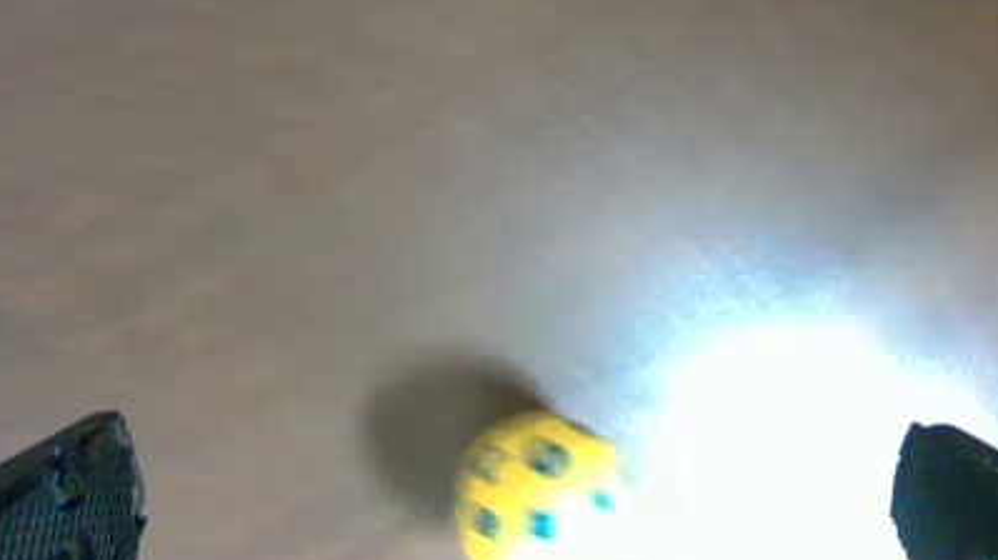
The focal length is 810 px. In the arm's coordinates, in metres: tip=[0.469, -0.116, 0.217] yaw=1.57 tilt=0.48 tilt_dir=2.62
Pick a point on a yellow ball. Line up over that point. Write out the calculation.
Yellow ball: pixel (539, 476)
Spot straight below the gripper: (382, 241)
Offset right in the picture ≈ 0.048 m
Offset up in the picture ≈ -0.074 m
Picture right, in the arm's axes = (cos(yaw), sin(yaw)) = (cos(1.57), sin(1.57)) = (0.001, 1.000)
Picture up, in the arm's axes = (-sin(yaw), cos(yaw)) = (-1.000, 0.001)
Move = offset right × picture right + offset up × picture up = 0.048 × (0.001, 1.000) + (-0.074) × (-1.000, 0.001) = (0.074, 0.048) m
Target = tip + move = (0.469, -0.116) + (0.074, 0.048) = (0.543, -0.068) m
Distance to move = √(0.074² + 0.048²) = 0.088 m
Lined up before the move (within 0.02 m)? 0.088 ≥ 0.02, so no
